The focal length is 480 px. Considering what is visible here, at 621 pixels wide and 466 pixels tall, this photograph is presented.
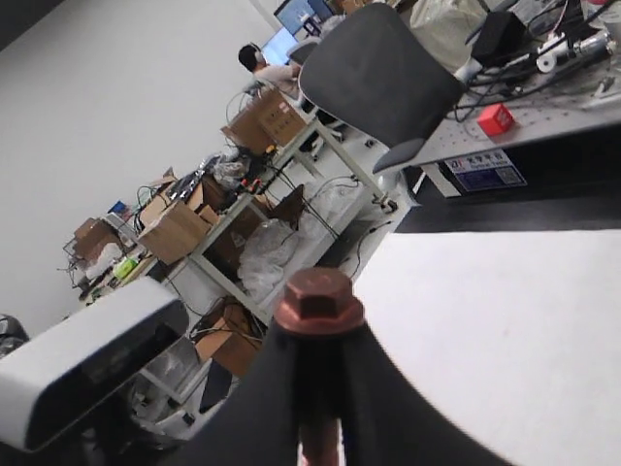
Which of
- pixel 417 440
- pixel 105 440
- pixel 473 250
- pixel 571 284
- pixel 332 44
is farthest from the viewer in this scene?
pixel 332 44

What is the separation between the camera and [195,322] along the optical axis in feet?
10.51

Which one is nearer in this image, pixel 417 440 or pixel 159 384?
pixel 417 440

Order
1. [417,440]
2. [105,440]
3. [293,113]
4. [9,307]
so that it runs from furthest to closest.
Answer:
[9,307] → [293,113] → [105,440] → [417,440]

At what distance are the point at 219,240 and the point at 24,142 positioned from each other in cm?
197.3

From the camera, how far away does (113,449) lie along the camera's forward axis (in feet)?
0.73

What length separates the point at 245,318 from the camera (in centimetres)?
289.4

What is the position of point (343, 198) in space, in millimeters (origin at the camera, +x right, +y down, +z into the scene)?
(188, -91, 3202)

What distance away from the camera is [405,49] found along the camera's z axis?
1.60 metres

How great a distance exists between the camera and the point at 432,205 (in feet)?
2.77

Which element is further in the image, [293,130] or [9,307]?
[9,307]

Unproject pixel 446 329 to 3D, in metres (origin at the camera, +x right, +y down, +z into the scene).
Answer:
(0.147, 0.132, 0.536)

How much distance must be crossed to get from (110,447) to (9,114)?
4.45 metres

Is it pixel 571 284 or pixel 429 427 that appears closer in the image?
pixel 429 427

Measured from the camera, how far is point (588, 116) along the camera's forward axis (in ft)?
1.84

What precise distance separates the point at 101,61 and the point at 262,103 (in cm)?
210.9

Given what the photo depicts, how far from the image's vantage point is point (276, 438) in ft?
0.24

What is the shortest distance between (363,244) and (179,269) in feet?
3.64

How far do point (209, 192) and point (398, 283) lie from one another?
223.1cm

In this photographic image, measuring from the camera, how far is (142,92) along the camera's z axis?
413.5 centimetres

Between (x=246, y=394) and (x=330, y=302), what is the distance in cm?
2.6

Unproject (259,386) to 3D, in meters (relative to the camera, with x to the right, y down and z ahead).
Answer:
(-0.010, 0.032, 0.087)

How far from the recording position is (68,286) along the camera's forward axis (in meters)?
4.21
